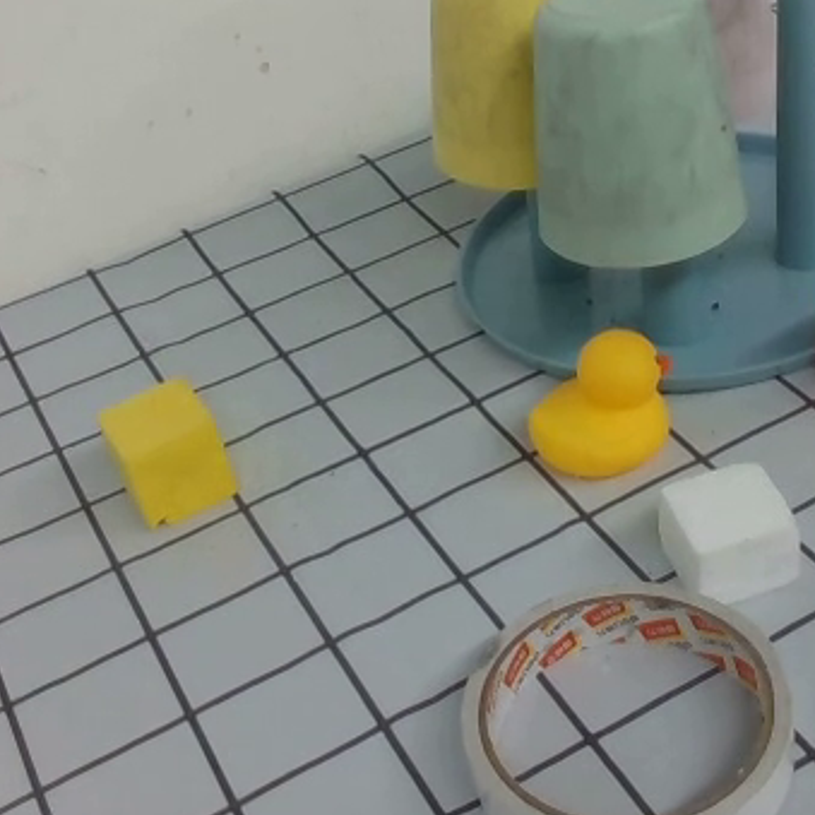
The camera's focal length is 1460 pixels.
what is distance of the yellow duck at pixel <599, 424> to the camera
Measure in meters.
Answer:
It's roughly 0.50 meters from the lens.
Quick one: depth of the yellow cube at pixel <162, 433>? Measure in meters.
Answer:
I'd say 0.51 meters.
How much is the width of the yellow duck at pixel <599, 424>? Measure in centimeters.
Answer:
Just about 5 centimeters.
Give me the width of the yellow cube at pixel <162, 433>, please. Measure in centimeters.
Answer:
I'd estimate 3 centimeters.
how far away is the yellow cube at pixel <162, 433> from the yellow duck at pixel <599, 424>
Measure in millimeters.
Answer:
The distance is about 153 millimeters.
